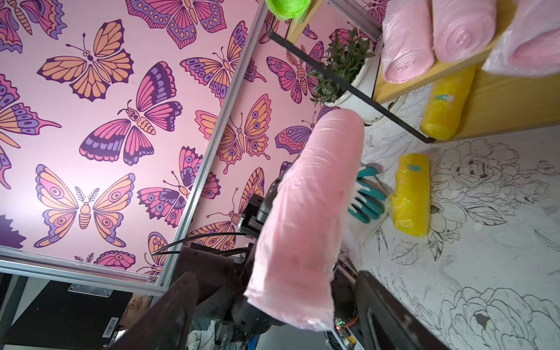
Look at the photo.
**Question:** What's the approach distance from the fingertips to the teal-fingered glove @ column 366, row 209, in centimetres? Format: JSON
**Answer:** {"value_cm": 30.5}

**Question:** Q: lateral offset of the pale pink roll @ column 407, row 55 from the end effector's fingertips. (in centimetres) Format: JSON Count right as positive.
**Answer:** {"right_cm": 16.1}

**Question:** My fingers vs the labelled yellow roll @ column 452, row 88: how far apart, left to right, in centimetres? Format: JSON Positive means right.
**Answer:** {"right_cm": 30.2}

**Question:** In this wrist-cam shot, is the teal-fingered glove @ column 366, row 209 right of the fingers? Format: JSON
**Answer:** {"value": true}

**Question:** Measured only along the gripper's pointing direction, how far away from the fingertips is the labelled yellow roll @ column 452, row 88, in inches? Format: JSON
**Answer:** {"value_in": 11.9}

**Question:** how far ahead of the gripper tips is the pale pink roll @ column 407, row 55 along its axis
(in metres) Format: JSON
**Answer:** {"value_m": 0.216}

